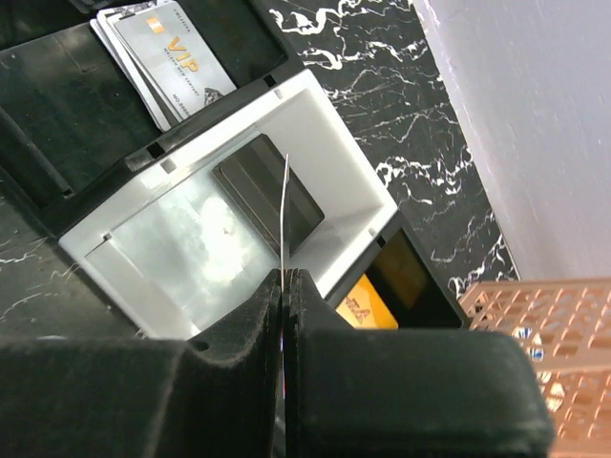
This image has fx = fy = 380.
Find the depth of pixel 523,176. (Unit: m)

About 0.487 m from the camera.

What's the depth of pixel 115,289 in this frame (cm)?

Close to 20.7 cm.

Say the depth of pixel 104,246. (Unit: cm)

I'd say 20.0 cm.

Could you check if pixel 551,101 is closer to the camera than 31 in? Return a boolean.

true

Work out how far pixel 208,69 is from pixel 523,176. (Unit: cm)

roughly 41.6 cm

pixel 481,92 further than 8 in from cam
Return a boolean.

true

